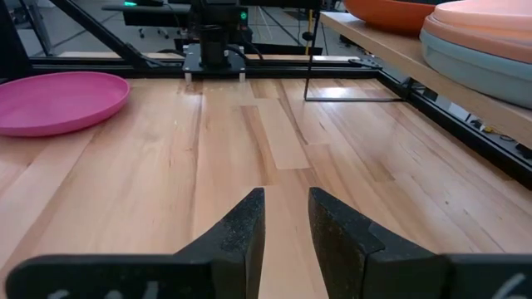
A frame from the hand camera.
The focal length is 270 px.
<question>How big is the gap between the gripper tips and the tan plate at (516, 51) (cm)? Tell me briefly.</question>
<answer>About 13.1 centimetres straight-line.</answer>
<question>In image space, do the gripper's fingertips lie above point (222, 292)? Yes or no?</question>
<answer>Yes.</answer>
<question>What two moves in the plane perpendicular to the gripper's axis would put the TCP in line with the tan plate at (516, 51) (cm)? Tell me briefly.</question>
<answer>Go 11.1 centimetres right and 5.5 centimetres up.</answer>
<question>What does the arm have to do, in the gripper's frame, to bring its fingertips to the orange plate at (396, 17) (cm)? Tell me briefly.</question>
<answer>That's 12.1 centimetres right, 8.7 centimetres up and 20.3 centimetres forward.</answer>
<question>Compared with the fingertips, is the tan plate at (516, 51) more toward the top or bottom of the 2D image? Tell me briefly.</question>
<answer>The tan plate at (516, 51) is closer to the top edge than the fingertips.</answer>
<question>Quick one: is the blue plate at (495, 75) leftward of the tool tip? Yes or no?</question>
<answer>no</answer>
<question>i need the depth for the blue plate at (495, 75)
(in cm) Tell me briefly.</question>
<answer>I'd say 14.1 centimetres.</answer>
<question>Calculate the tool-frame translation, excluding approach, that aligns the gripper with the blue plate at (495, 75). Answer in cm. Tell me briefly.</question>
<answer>Shift 11.1 centimetres right and 4.3 centimetres up.</answer>
